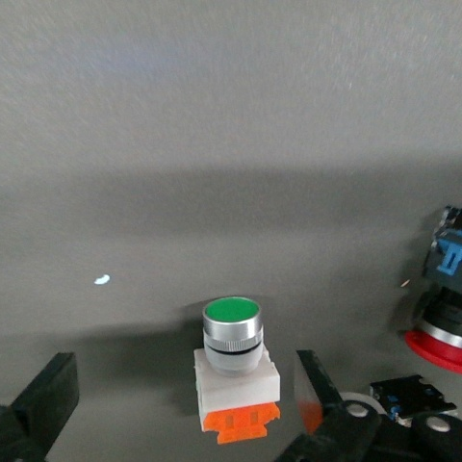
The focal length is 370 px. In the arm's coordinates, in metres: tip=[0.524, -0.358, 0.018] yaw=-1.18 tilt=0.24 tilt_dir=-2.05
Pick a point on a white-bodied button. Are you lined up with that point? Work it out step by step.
White-bodied button: pixel (238, 370)
Spot straight below the gripper: (182, 346)
Error right in the image ≈ 0.022 m
Error up in the image ≈ 0.002 m
Image right, in the arm's axes = (cos(yaw), sin(yaw)) = (cos(-1.18), sin(-1.18)) = (0.381, -0.925)
Image up, in the arm's axes = (-sin(yaw), cos(yaw)) = (0.925, 0.381)
Move = error right × image right + error up × image up = 0.022 × (0.381, -0.925) + 0.002 × (0.925, 0.381) = (0.010, -0.020) m
Target = tip + move = (0.524, -0.358) + (0.010, -0.020) = (0.534, -0.378) m
Length of the move = √(0.010² + (-0.020)²) = 0.022 m
Lined up (within 0.02 m)? 0.022 ≥ 0.02, so no
